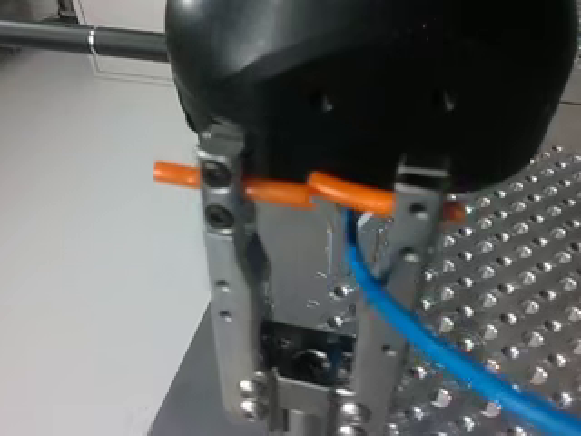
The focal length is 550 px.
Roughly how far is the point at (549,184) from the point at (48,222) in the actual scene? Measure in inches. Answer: About 52.5 inches
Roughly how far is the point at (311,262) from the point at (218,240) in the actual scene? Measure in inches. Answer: About 8.5 inches
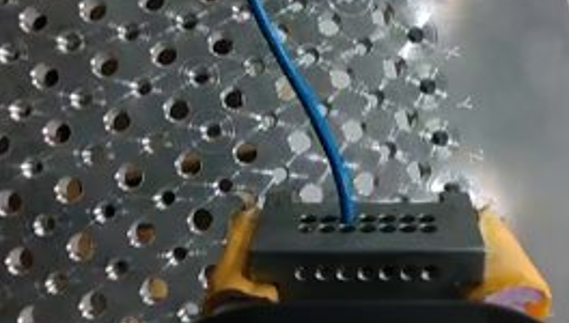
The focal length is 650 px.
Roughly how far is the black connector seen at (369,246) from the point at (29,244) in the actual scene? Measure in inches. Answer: About 6.2 inches
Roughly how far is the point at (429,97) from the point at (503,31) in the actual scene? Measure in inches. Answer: About 1.5 inches
